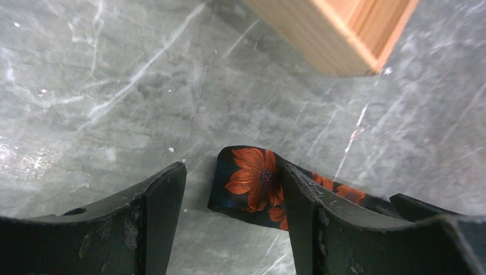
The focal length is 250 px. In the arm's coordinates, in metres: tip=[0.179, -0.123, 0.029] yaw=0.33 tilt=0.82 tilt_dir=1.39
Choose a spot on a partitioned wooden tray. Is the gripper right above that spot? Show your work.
Partitioned wooden tray: at (343, 32)
Where the gripper would land: (232, 167)
Error right in the image ≈ 0.055 m
Error up in the image ≈ 0.078 m
Image right, in the arm's axes = (cos(yaw), sin(yaw)) = (cos(0.33), sin(0.33)) = (0.946, 0.324)
Image up, in the arm's axes = (-sin(yaw), cos(yaw)) = (-0.324, 0.946)
Move = error right × image right + error up × image up = 0.055 × (0.946, 0.324) + 0.078 × (-0.324, 0.946) = (0.027, 0.092) m
New position = tip + move = (0.179, -0.123) + (0.027, 0.092) = (0.206, -0.031) m
Length of the move = √(0.027² + 0.092²) = 0.096 m
Lined up (within 0.02 m)? 0.096 ≥ 0.02, so no
